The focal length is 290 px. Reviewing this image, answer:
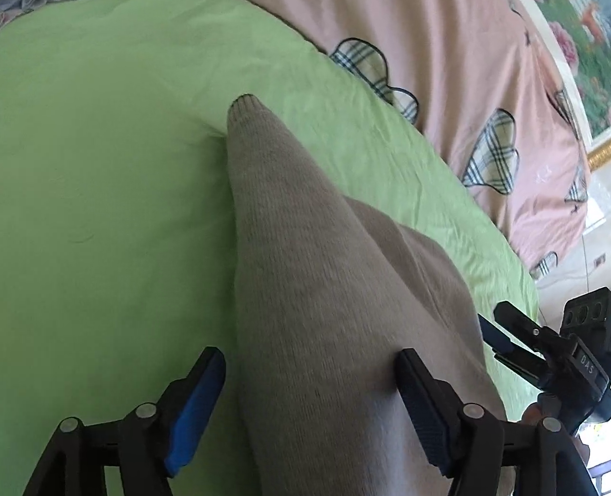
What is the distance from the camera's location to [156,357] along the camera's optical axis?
0.402ft

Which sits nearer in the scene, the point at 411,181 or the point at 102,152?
the point at 102,152

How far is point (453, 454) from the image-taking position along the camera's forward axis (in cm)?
5.7

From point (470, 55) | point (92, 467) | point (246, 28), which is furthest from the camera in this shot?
point (470, 55)

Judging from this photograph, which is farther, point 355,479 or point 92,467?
point 355,479

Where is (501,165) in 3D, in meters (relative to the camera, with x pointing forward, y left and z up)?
(0.580, -0.468, 0.210)

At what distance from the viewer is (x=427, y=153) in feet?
1.778

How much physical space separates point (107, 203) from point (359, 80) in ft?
1.557

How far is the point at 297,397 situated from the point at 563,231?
3.818 ft

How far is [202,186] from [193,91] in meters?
0.104

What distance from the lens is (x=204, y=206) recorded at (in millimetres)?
185

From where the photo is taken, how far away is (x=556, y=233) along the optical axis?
777mm

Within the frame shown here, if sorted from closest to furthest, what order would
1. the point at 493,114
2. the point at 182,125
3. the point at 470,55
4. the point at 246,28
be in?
1. the point at 182,125
2. the point at 246,28
3. the point at 470,55
4. the point at 493,114

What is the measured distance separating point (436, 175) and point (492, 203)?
267 mm

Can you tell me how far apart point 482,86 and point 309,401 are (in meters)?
0.618

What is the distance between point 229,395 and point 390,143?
1.497 feet

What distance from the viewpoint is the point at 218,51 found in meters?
0.263

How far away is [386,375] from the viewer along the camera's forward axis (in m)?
0.105

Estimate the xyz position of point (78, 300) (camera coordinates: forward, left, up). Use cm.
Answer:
(10.8, 10.8, -2.2)

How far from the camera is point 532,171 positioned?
605 millimetres

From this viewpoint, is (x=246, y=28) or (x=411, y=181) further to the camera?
(x=411, y=181)

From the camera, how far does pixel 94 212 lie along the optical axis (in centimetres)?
13.2

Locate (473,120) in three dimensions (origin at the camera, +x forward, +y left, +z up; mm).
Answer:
(501, -344, 275)
